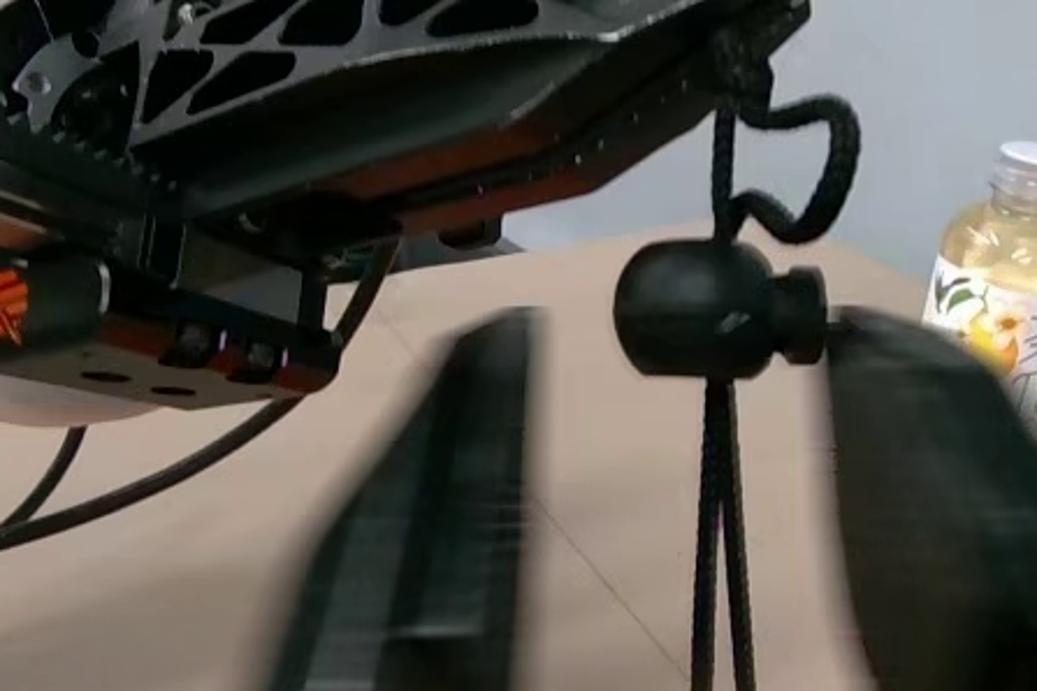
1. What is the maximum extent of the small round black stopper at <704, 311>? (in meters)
0.022 m.
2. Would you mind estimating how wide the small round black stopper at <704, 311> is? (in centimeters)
1.4 cm.
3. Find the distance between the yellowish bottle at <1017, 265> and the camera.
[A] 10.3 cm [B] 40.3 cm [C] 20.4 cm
B
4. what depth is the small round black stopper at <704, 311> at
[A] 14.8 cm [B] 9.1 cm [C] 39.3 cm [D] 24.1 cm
B
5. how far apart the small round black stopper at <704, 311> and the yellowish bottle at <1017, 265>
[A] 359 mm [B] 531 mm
A
